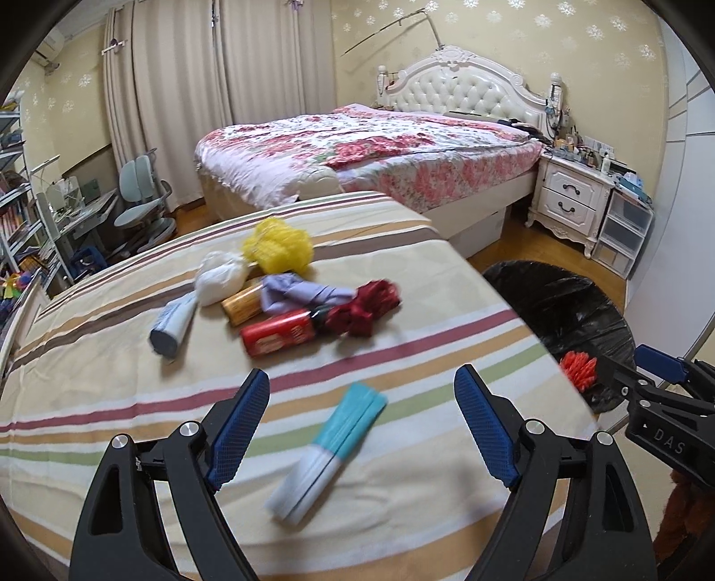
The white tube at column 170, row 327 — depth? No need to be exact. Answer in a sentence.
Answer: The distance from the camera to the white tube at column 170, row 327 is 7 in.
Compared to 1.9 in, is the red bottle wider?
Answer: No
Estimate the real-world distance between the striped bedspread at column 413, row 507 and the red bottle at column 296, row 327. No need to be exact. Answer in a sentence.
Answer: The vector from the striped bedspread at column 413, row 507 to the red bottle at column 296, row 327 has a length of 5 in.
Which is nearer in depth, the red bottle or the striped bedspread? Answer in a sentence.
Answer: Looking at the red bottle and the striped bedspread, the camera sits closer to the striped bedspread.
